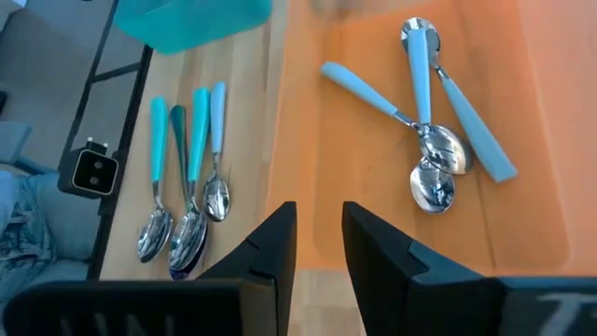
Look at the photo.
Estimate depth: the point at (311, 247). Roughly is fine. 0.24 m or so.
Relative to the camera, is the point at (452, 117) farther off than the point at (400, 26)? No.
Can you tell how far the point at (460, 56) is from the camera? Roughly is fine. It's about 0.25 m away.
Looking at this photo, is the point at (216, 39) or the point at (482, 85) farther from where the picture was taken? Probably the point at (216, 39).
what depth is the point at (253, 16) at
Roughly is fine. About 0.35 m from the camera.
